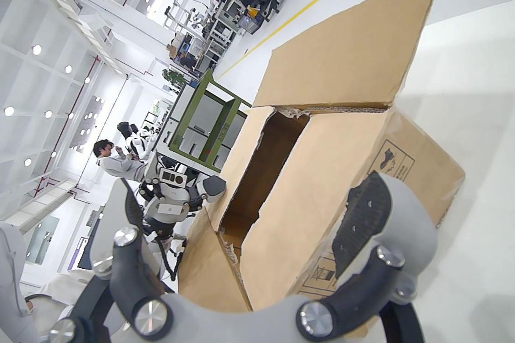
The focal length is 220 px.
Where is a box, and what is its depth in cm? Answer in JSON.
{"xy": [323, 123], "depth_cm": 24.2}
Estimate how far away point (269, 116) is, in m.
0.362
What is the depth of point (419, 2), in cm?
16.1
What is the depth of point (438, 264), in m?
0.222
